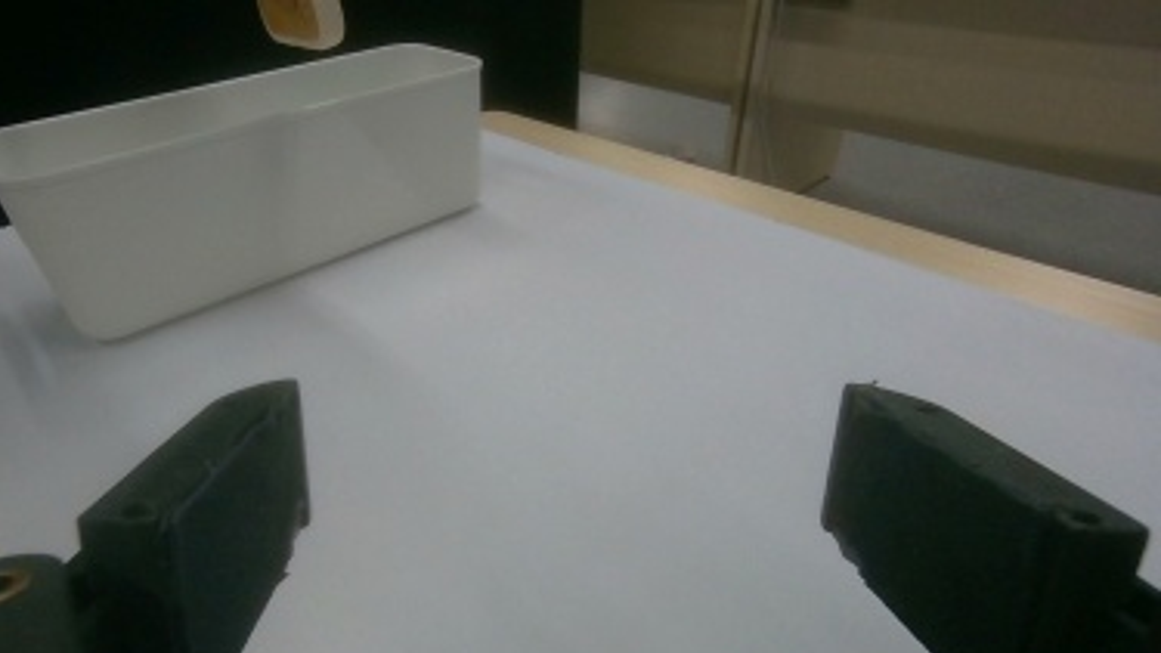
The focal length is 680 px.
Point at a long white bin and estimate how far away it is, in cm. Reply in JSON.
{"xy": [184, 193], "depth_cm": 33.9}
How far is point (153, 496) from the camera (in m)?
0.066
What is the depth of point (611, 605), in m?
0.220
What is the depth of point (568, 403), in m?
0.301
